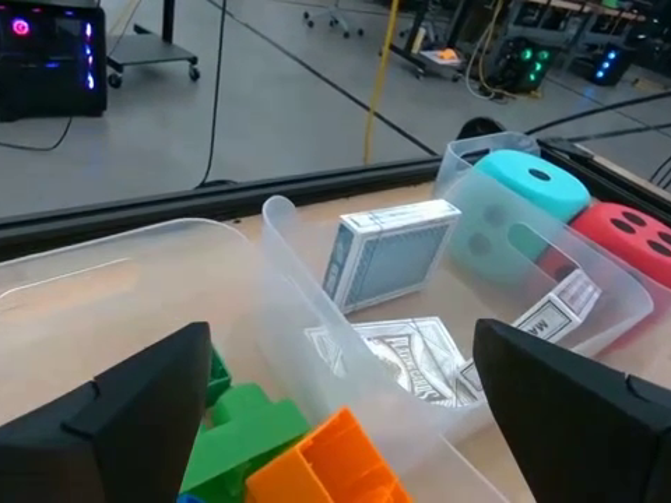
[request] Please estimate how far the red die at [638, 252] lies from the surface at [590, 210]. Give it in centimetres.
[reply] ~4.6 cm.
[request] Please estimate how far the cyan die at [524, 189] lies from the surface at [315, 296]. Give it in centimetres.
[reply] ~21.3 cm.
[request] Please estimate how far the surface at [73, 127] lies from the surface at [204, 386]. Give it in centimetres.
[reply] ~229.4 cm.
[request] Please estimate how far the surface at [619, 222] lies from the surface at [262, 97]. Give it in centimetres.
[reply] ~276.5 cm.
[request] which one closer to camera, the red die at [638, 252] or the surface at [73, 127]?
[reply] The red die at [638, 252].
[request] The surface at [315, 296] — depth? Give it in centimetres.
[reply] ~19.1 cm.
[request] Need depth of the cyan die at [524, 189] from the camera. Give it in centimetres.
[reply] ~33.5 cm.
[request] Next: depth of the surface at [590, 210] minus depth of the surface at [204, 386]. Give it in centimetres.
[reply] ~23.8 cm.
